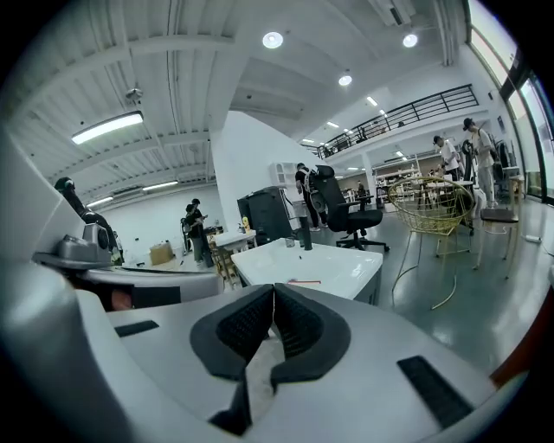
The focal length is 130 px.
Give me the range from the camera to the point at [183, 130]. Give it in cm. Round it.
192 centimeters.
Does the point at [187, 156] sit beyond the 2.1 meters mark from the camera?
Yes.
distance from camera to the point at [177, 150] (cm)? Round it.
251 centimeters.
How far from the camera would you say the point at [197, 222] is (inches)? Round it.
110 inches.
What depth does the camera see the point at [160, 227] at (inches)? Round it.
158 inches.
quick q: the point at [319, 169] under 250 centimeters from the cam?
Yes.
